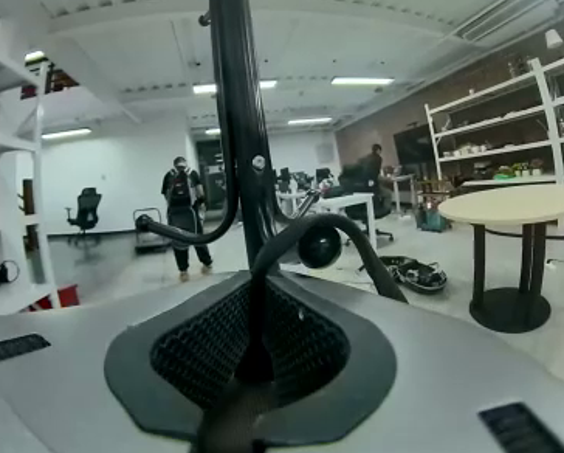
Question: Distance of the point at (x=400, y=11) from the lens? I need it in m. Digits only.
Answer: 1.89

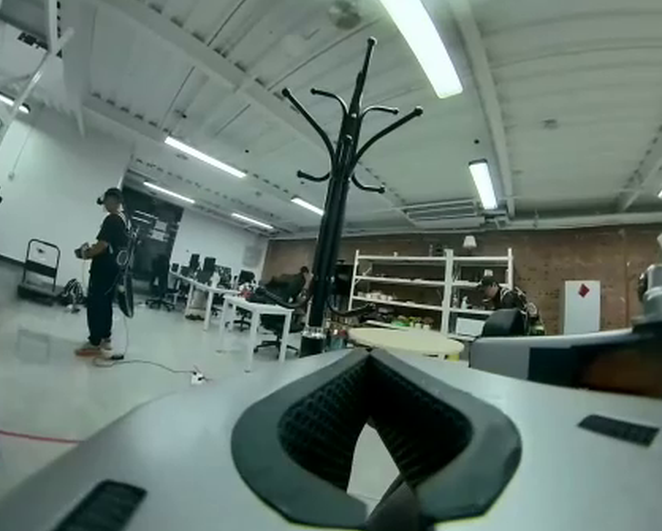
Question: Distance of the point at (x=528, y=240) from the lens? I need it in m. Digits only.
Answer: 3.21

